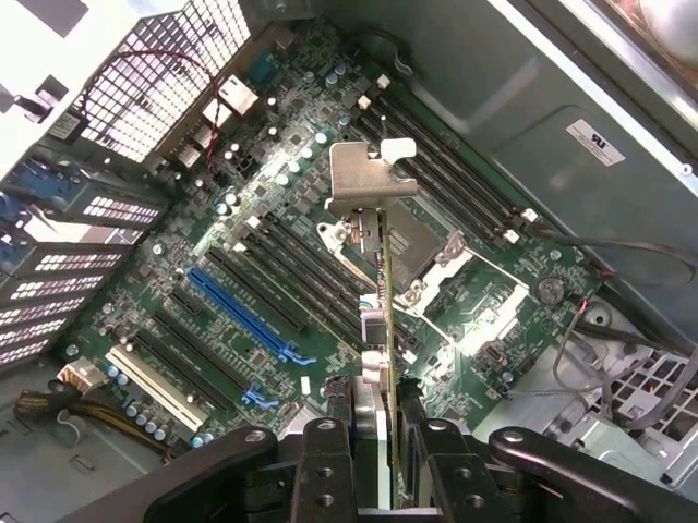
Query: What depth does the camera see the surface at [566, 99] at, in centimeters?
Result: 20.3 cm
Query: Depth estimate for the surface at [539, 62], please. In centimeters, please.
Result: 19.0 cm
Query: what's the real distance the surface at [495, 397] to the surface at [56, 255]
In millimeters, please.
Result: 311 mm
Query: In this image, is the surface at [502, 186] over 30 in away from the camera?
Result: no
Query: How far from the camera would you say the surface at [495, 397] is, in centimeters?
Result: 33.1 cm
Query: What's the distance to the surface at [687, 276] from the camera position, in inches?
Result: 9.8 in
